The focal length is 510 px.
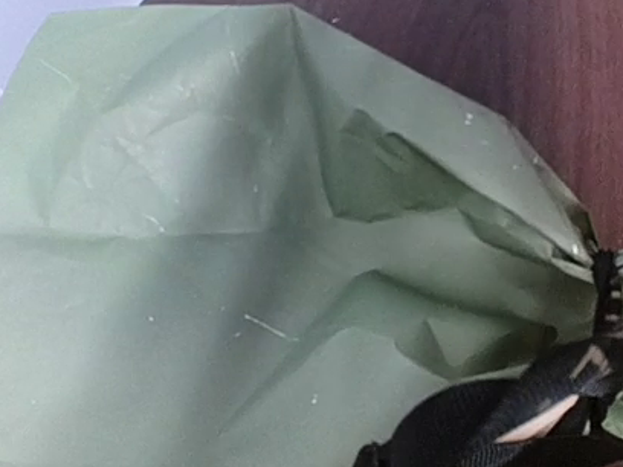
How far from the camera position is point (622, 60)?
0.671 feet

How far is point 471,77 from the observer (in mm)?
244

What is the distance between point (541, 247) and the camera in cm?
13.4

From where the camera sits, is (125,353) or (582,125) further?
(582,125)

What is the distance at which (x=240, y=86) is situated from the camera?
18.4 centimetres

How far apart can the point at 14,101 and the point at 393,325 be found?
7.35 inches

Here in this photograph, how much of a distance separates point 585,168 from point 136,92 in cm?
18.3

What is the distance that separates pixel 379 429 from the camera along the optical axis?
11.5 centimetres

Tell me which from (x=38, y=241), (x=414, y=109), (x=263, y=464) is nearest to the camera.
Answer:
(x=263, y=464)

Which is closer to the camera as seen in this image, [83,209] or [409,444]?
[409,444]

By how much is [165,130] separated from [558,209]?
0.454 feet

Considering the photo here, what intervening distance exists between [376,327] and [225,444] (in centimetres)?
5.6

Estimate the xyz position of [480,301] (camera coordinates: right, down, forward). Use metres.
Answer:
(0.053, 0.022, 0.156)

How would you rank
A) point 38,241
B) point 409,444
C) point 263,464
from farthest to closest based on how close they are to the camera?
point 38,241 → point 263,464 → point 409,444

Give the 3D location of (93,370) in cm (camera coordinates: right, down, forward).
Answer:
(-7.2, 4.5, 15.6)

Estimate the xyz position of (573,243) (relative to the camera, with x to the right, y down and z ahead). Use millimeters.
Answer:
(72, 3, 128)

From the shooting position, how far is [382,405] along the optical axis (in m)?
0.120

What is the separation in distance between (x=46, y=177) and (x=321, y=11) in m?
0.233

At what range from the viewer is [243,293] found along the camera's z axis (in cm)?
17.9

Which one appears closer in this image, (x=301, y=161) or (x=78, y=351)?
(x=78, y=351)

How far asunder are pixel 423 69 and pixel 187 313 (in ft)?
0.587

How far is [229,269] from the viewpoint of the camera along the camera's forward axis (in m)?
0.184

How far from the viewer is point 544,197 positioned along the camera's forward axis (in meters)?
0.135
